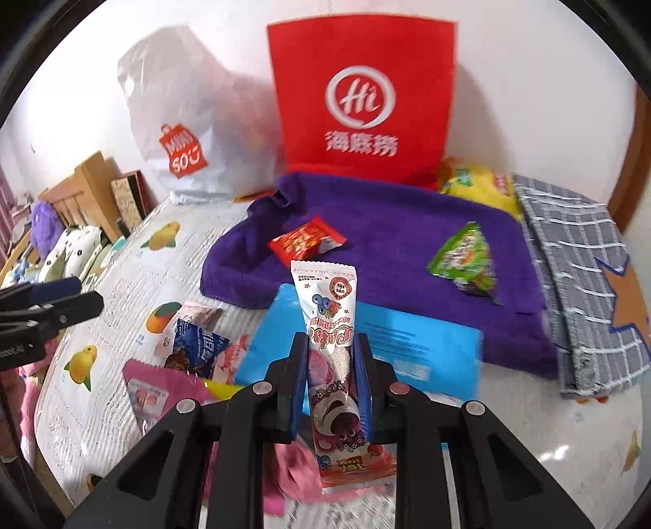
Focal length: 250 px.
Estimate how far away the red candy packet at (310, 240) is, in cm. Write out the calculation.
True span: about 7.0 cm
Edges: (278, 258), (333, 228)
Apparent span = sqrt((333 - 278)^2 + (258 - 228)^2) = 63 px
Distance = focal length * true span / apparent span = 250 * 7.0 / 63 = 27.8 cm
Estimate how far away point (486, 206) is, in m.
0.288
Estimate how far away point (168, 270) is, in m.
0.287
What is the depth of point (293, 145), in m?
0.328
